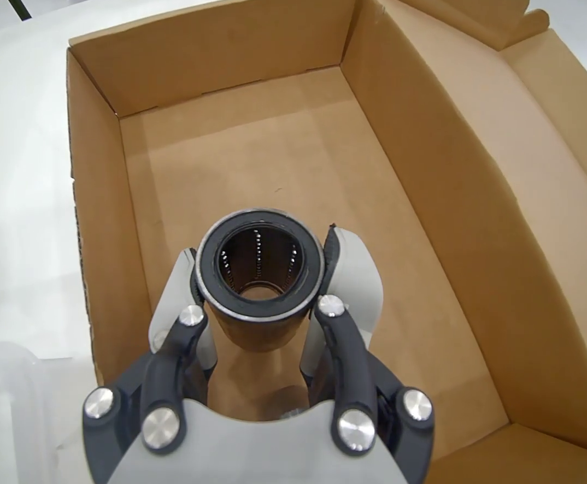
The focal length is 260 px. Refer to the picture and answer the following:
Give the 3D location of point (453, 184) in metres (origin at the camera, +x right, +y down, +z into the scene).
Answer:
(0.097, -0.035, 0.165)

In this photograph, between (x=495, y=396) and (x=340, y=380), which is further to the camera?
(x=495, y=396)

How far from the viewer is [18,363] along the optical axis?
5.83 inches

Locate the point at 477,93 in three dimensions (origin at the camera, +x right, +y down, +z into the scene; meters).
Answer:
(0.121, -0.098, 0.175)

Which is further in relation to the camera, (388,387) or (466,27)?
(466,27)

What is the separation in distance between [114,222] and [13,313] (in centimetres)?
11.1

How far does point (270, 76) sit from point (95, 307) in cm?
21.9

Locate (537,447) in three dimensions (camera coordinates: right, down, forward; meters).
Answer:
(0.132, 0.110, 0.131)

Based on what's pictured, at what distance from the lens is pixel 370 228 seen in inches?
7.58

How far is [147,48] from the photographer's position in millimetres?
170

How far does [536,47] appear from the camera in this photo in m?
0.263

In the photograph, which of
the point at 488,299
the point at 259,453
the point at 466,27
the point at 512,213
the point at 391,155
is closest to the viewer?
the point at 259,453

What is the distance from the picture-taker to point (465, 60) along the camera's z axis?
198mm

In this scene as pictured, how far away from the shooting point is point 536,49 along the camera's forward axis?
263mm

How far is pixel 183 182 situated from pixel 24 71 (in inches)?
9.01

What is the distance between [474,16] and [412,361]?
11.51 inches

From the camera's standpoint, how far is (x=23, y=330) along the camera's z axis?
0.155 meters

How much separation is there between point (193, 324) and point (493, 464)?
0.578ft

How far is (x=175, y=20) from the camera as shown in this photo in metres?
0.162

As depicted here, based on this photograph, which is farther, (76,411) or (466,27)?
(466,27)

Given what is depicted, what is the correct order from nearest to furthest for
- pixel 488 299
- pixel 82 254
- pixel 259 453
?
pixel 259 453 < pixel 82 254 < pixel 488 299

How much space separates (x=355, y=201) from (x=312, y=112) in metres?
0.086

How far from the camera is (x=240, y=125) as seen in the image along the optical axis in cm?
21.1
